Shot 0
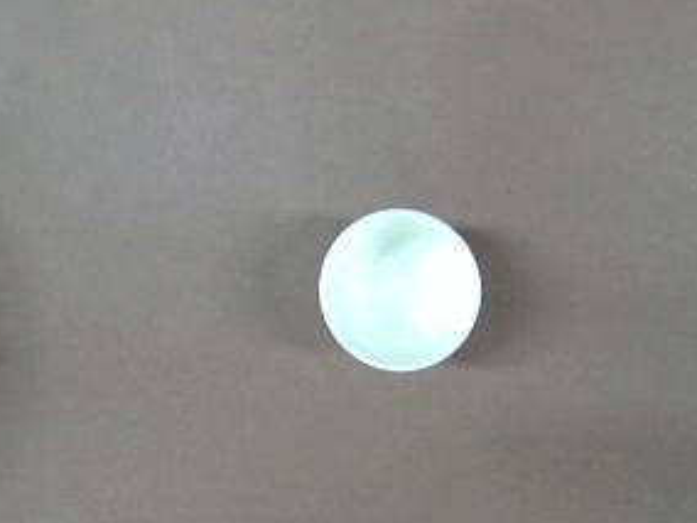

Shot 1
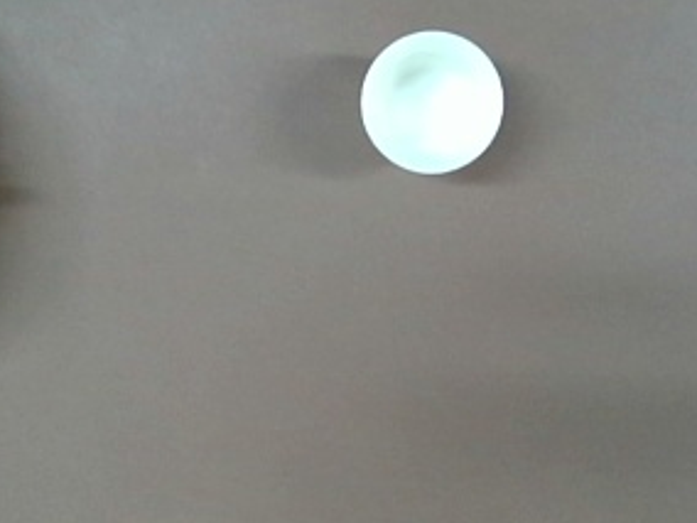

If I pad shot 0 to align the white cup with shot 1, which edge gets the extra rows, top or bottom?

bottom

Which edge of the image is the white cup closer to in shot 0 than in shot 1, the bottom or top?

bottom

